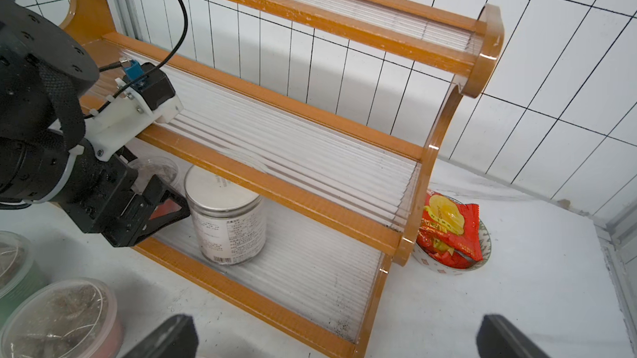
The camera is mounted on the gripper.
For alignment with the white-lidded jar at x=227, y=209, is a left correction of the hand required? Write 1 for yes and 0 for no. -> 1
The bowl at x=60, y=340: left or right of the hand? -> Left
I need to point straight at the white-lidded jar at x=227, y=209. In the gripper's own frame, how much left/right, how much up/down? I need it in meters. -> 0.114 m left / 0.085 m down
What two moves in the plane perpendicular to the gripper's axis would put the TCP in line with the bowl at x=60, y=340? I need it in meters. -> 0.237 m left / 0.151 m down
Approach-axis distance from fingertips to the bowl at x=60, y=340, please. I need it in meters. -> Approximately 0.096 m
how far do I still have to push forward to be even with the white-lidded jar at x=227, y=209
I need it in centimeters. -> Approximately 18.4 cm
